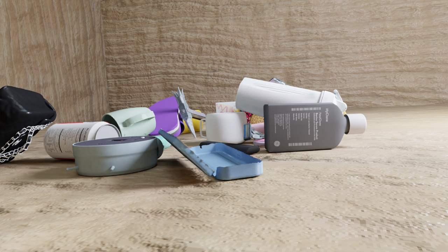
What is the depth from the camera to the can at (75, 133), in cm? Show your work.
Opposite edges: (43, 139), (121, 136)
Physical span across the line of sight: about 14.3 cm
Span in the image = sqrt((121 - 43)^2 + (139 - 136)^2) = 78 px
Focal length: about 320 px
Distance from the camera = focal length * physical span / span in the image = 320 * 14.3 / 78 = 58.7 cm
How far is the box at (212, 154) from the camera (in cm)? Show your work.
Opposite edges: (158, 131), (262, 173)
Physical span across the line of sight: about 16.2 cm
Span in the image = sqrt((262 - 158)^2 + (173 - 131)^2) = 112 px
Distance from the camera = focal length * physical span / span in the image = 320 * 16.2 / 112 = 46.3 cm
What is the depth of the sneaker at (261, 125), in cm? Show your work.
Opposite edges: (251, 126), (346, 114)
Physical span across the line of sight: about 24.9 cm
Span in the image = sqrt((346 - 251)^2 + (126 - 114)^2) = 96 px
Distance from the camera = focal length * physical span / span in the image = 320 * 24.9 / 96 = 83.0 cm
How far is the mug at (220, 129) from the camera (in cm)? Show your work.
Opposite edges: (200, 123), (246, 123)
Physical span across the line of sight: about 10.6 cm
Span in the image = 246 - 200 = 46 px
Distance from the camera = focal length * physical span / span in the image = 320 * 10.6 / 46 = 73.7 cm
